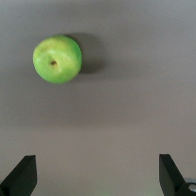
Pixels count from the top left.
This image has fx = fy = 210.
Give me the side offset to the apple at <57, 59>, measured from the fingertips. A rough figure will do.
The TCP must translate sideways to align with the apple at <57, 59>, by 74mm to the left.
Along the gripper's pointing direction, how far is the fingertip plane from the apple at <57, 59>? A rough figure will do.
Moving straight along its axis, the tool tip reaches the level of the apple at <57, 59> after 179mm.
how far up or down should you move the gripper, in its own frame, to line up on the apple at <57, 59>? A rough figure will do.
The vertical component of the apple at <57, 59>'s offset from the gripper axis, in the wrist image, is 77mm up.
